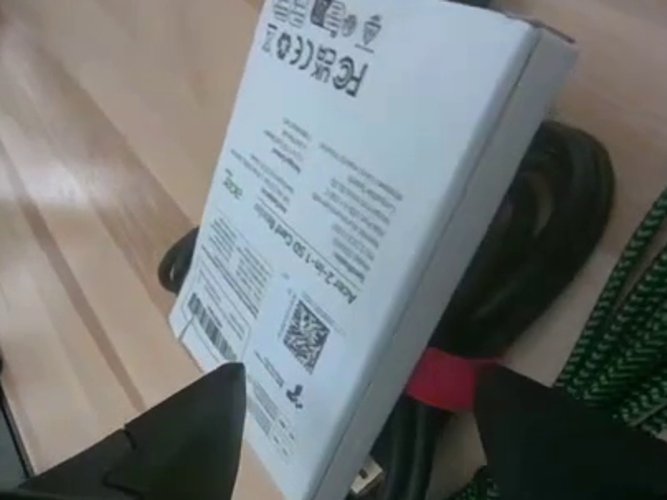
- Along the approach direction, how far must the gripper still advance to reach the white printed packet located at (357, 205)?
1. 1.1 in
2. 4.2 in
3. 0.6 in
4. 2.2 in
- 3. 0.6 in
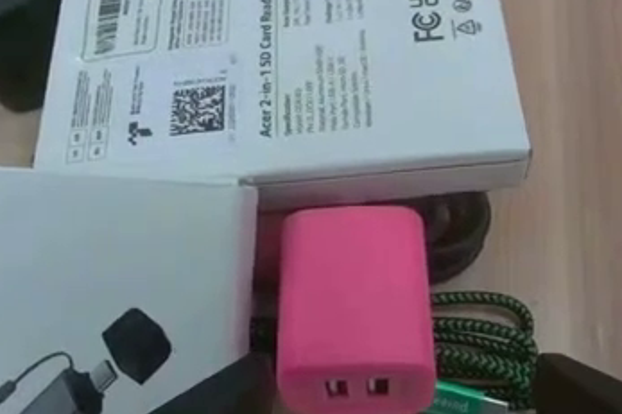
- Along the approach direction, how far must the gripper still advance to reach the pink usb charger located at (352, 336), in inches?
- 0.3 in
